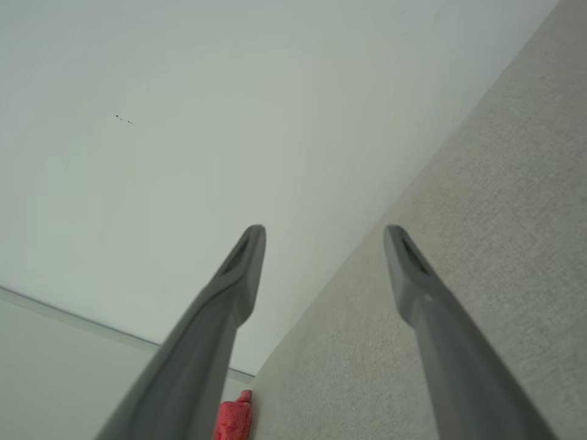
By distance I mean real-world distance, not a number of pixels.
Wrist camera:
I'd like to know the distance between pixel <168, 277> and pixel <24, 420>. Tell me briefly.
Roughly 545 millimeters in a straight line.

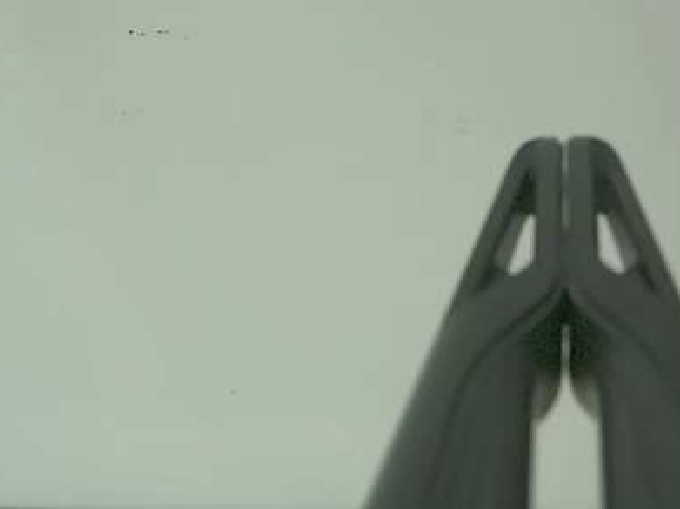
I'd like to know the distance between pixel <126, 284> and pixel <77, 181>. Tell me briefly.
Roughly 101 millimeters in a straight line.

